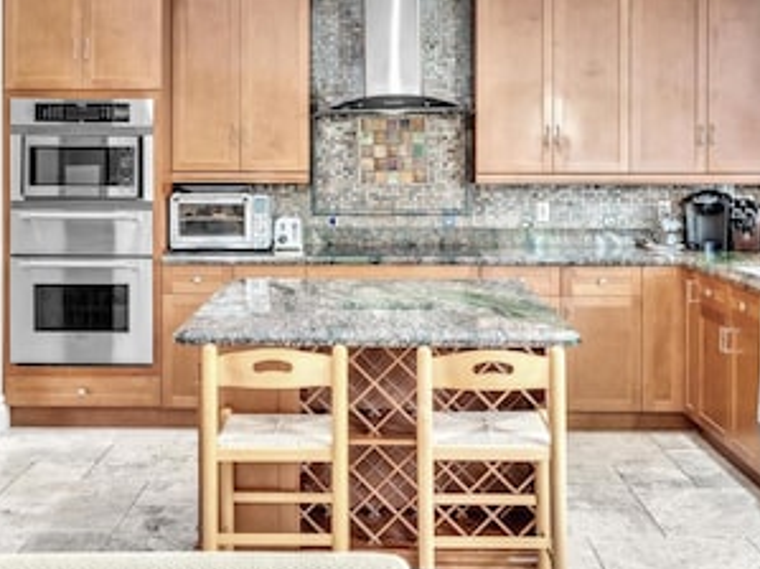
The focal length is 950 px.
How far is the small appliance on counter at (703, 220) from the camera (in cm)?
518.8
